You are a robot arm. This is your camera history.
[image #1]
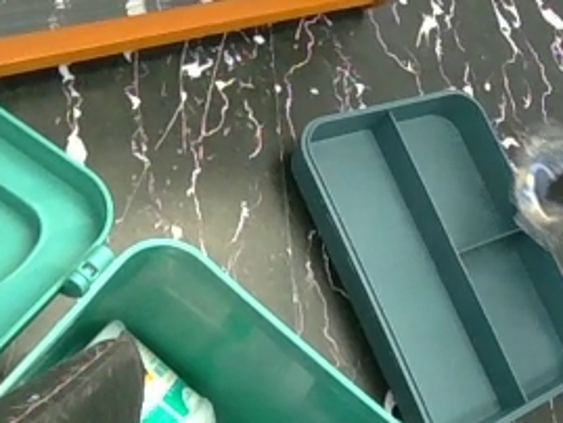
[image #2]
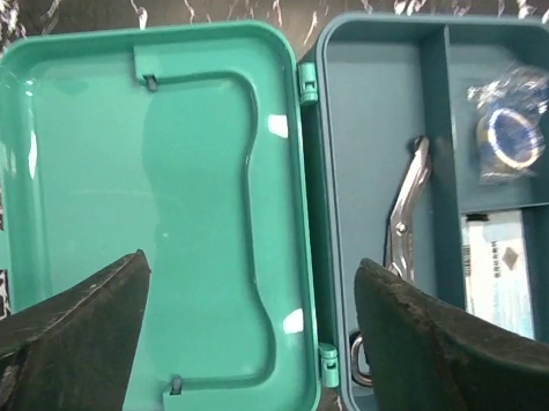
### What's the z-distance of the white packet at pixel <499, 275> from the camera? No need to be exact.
Looks like 28 centimeters.

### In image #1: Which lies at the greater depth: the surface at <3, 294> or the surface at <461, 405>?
the surface at <461, 405>

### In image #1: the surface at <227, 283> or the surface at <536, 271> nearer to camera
The surface at <227, 283>, by the look of it.

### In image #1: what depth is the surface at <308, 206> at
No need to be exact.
It's 51 centimeters away.

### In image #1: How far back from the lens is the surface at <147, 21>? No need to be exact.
49 centimeters or so.

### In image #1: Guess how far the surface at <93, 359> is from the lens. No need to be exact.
It's about 13 centimeters away.

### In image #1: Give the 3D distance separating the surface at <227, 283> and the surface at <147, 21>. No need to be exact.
Estimated: 22 centimeters.

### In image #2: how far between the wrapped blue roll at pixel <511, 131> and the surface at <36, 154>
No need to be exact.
~27 centimeters

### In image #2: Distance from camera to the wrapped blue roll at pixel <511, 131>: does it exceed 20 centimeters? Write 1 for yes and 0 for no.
1

